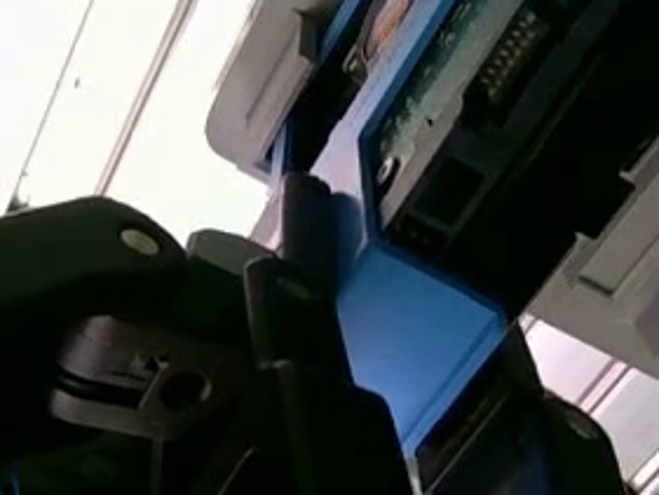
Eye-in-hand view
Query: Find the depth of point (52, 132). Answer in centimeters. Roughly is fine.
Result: 28 centimeters
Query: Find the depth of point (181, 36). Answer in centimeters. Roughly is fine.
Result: 27 centimeters
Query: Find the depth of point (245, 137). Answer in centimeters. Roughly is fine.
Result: 26 centimeters
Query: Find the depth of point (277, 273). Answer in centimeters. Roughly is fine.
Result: 11 centimeters
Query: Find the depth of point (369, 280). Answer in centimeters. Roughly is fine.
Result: 12 centimeters
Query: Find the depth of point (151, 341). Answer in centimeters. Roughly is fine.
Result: 10 centimeters
